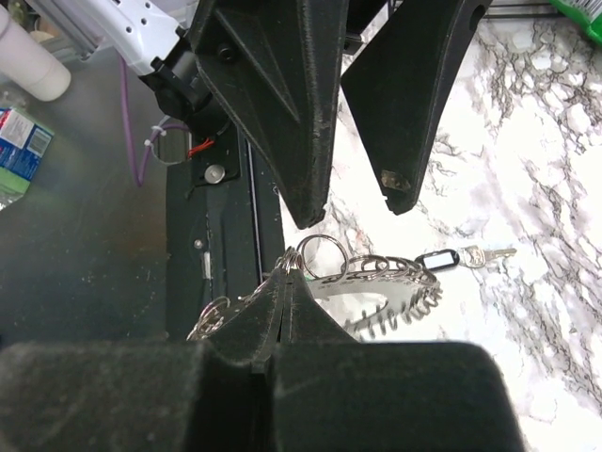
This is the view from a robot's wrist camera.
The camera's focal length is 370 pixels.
line length point 528,427 to point 174,76 (cm): 50
range point 541,295 to point 546,199 (cm): 11
farther target (point 36,79, point 174,76): point 36,79
point 166,179 range from camera (cm): 54
point 541,295 camera distance (cm): 37
point 546,199 depth from viewpoint (cm): 40
